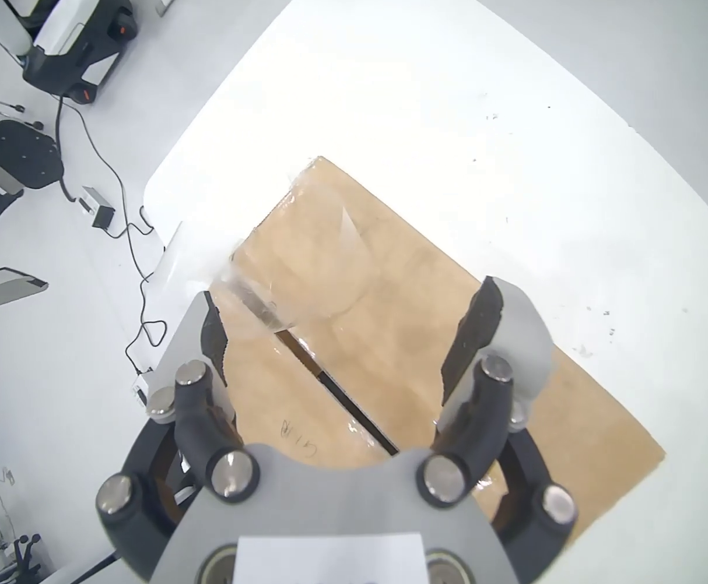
From the viewpoint of this photo, the spot at pixel (x=341, y=126) is 379 mm away.
The z-distance from the camera to the spot at pixel (x=232, y=281) is 228 mm.
The spot at pixel (x=228, y=9) is farther from the camera than the spot at pixel (x=381, y=352) by 919 mm.
Between the spot at pixel (x=537, y=1) and the spot at pixel (x=232, y=281), the distance is 1318 mm.
From the viewpoint of this photo, the spot at pixel (x=537, y=1) is 801 mm away.
